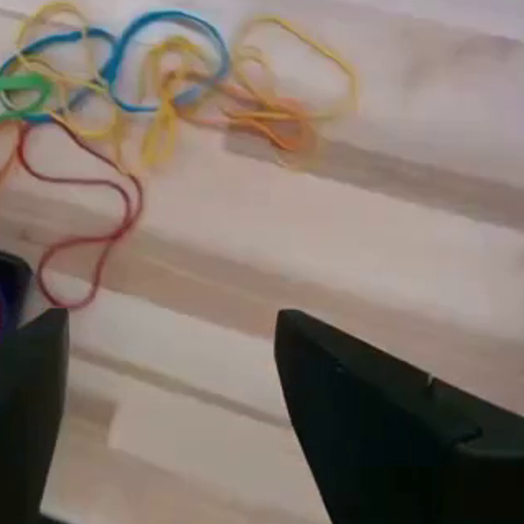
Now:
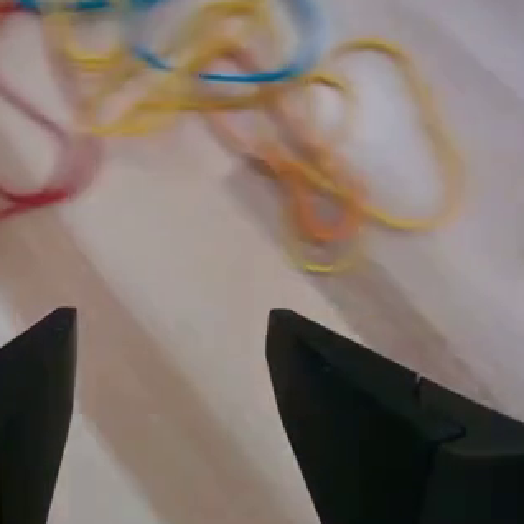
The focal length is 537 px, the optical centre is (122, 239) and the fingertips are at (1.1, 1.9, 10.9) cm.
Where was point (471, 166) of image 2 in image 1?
[351, 56]
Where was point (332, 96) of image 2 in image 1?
[252, 64]
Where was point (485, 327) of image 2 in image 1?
[414, 137]
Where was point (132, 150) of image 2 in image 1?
[159, 166]
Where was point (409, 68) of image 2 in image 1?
[285, 23]
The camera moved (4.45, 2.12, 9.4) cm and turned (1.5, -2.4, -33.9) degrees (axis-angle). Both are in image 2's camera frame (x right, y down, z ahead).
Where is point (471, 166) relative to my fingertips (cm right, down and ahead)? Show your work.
Same point in image 1: (351, 56)
Lens distortion: small
Without the rotation = (351, 56) rotated by (-1.5, 2.4, 33.9) degrees = (436, 234)
Shift in y = 234 - 166 = 68 px
Pixels from centre = 234 - 239 = -5 px
Depth = (focal length × move down - pixels from centre × move ahead) / shift = (537 × 2.12 - (-5) × 9.4) / 68 = (1138.44 - (-47)) / 68 = 1185.44 / 68 = 17.4 cm
Right of the camera = (x - centre x) × depth / focal length = (471 - 122) × 17.4 / 537 = 11.3 cm
Down from the camera = (y - centre y) × depth / focal length = (166 - 239) × 17.4 / 537 = -2.4 cm
From the fingertips = (right, down, depth) - fingertips = (11.3, -2.4, 17.4) - (1.1, 1.9, 10.9) = (10.2, -4.3, 6.5) cm
Would closing now pinch that exact spot? no
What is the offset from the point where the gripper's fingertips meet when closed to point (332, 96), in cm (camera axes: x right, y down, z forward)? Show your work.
Same point in image 1: (252, 64)
Lens distortion: small
Without the rotation = (252, 64) rotated by (-1.5, 2.4, 33.9) degrees = (347, 185)
Shift in y = 185 - 96 = 89 px
Pixels from centre = 185 - 239 = -54 px
Depth = (focal length × move down - pixels from centre × move ahead) / shift = (537 × 2.12 - (-54) × 9.4) / 89 = (1138.44 - (-507.6)) / 89 = 1646.04 / 89 = 18.5 cm
Right of the camera = (x - centre x) × depth / focal length = (332 - 122) × 18.5 / 537 = 7.2 cm
Down from the camera = (y - centre y) × depth / focal length = (96 - 239) × 18.5 / 537 = -4.9 cm
From the fingertips = (right, down, depth) - fingertips = (7.2, -4.9, 18.5) - (1.1, 1.9, 10.9) = (6.1, -6.8, 7.6) cm
Would closing now pinch that exact spot? no
